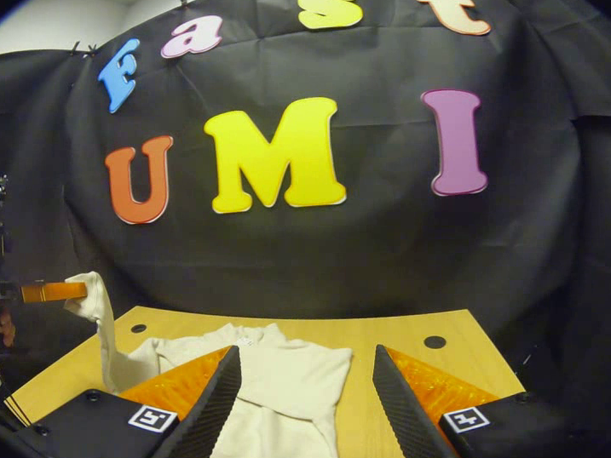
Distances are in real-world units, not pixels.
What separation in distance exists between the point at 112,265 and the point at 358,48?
1.18m

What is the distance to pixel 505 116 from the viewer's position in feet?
1.79

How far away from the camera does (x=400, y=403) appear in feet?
0.30

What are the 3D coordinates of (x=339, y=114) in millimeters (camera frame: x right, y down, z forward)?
(85, -327, 630)

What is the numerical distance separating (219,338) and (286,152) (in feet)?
1.91

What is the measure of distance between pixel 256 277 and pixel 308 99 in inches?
22.25

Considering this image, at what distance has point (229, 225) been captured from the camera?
736 millimetres

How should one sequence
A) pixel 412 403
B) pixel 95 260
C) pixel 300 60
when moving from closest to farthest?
pixel 412 403, pixel 300 60, pixel 95 260

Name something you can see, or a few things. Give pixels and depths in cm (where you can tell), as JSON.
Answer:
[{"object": "sleeve", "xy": [100, 326]}, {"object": "cream long-sleeved garment", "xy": [279, 411], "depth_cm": 36.4}]

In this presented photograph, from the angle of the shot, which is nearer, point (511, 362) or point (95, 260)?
point (511, 362)

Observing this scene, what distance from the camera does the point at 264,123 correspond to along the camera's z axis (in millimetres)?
664

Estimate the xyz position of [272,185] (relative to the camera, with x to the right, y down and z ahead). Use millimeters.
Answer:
(-84, -127, 686)

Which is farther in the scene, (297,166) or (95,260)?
(95,260)

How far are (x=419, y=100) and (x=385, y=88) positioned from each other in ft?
0.31

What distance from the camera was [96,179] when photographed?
789 millimetres

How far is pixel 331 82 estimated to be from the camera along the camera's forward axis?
2.031ft

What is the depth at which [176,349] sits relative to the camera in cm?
60.0

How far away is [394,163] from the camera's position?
2.072 feet
